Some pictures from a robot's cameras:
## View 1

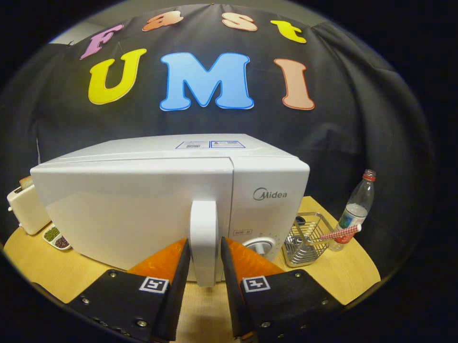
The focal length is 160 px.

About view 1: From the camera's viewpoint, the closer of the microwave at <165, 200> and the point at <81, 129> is the microwave at <165, 200>.
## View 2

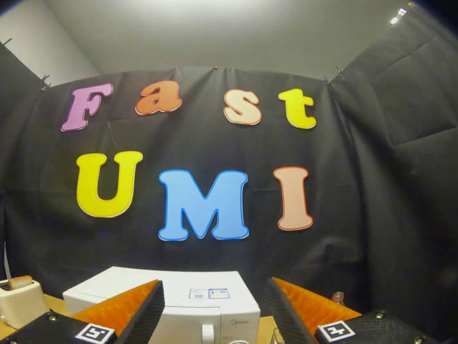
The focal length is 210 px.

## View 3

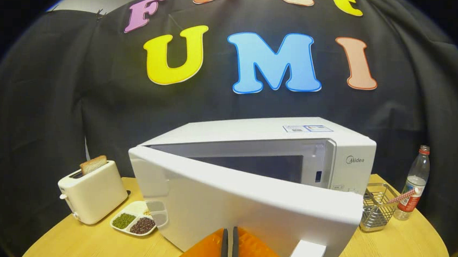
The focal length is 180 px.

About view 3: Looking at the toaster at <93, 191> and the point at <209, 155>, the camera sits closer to the point at <209, 155>.
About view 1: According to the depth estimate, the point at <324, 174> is 58.3 cm from the camera.
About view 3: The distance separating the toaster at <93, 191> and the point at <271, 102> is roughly 69.8 cm.
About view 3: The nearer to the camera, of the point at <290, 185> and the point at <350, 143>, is the point at <290, 185>.
